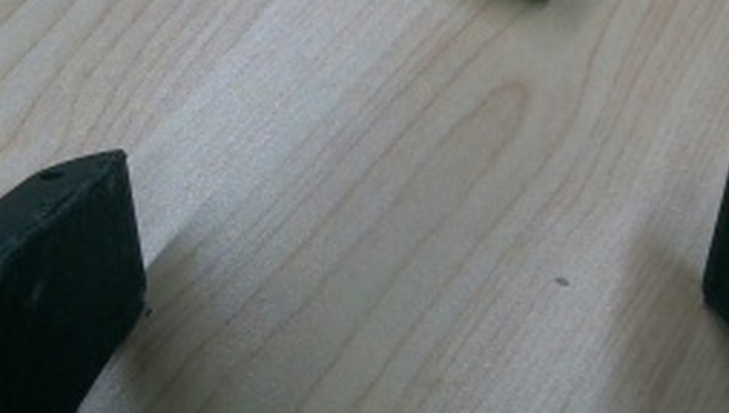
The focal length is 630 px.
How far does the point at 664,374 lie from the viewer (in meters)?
0.091

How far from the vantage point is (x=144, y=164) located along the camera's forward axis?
4.17 inches

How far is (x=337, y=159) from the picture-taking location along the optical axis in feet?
0.346

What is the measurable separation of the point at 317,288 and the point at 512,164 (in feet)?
0.126

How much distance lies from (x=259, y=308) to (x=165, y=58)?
1.99 inches

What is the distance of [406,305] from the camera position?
9.6 cm

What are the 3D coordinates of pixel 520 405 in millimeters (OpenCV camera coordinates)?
(23, 29, 90)

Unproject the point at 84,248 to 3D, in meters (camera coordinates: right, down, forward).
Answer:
(-0.031, 0.005, 0.070)

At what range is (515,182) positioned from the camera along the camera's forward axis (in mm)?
103

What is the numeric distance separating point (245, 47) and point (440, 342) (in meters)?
0.063

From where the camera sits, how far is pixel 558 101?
0.358ft

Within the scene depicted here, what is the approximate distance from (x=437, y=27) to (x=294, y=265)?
0.052 m

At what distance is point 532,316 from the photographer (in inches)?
3.74

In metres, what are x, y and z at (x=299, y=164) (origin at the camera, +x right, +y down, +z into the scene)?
(-0.011, -0.007, 0.105)

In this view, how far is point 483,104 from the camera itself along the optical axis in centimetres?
10.9

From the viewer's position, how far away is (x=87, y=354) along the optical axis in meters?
0.071

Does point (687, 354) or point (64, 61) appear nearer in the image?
point (687, 354)

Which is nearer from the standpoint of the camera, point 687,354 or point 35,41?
point 687,354

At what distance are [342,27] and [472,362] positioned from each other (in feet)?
0.212

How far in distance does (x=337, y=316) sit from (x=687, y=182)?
6.2 centimetres
